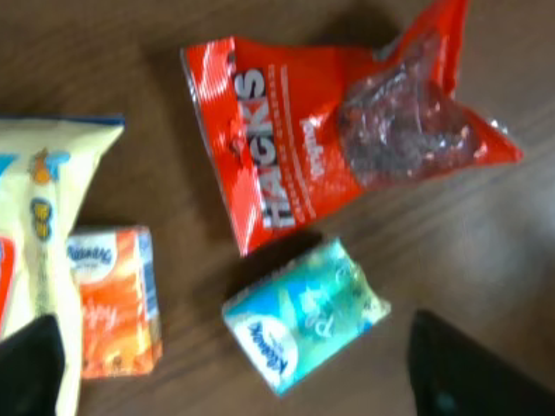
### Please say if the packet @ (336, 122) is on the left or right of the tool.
right

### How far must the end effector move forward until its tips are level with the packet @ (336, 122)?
about 0.142 m

